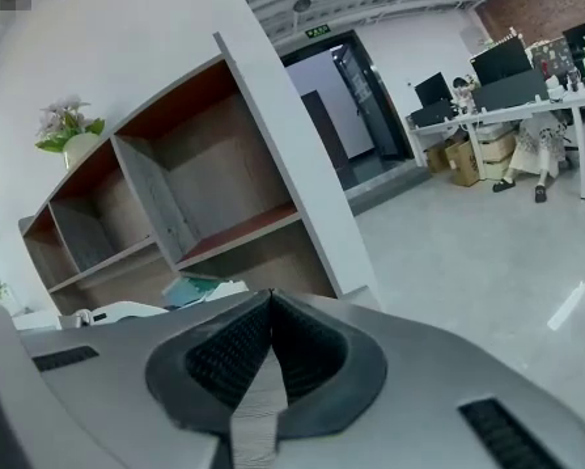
Prompt: Estimate how far from the lens point 350,38 is. (in inches) No need to be exact. Digits only.
Response: 85

Prompt: From where this photo was taken, how far away is point 113,138 in inches? No need to be exact. Digits only.
Response: 10

Prompt: I'd like the distance from the camera to point 288,208. (in inches) No need to be exact. Digits only.
Response: 14

Prompt: How much distance separates the camera from point 266,206 in inches? No need to be exact. Digits only.
Response: 17

